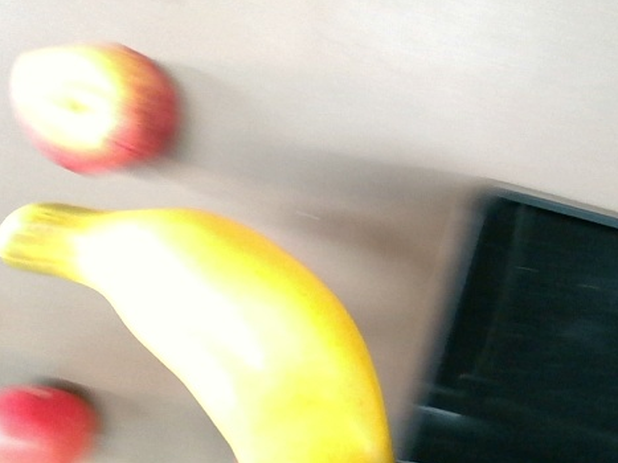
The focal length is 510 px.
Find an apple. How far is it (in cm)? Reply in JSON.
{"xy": [93, 109], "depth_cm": 27.2}
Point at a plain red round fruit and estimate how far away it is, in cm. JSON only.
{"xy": [25, 438], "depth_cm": 36.0}
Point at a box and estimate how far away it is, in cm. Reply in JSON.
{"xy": [608, 355], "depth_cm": 34.4}
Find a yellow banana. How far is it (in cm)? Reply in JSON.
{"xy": [252, 368], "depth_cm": 10.6}
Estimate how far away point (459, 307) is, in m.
0.345
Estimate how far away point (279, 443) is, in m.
0.109
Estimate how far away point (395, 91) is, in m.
0.302
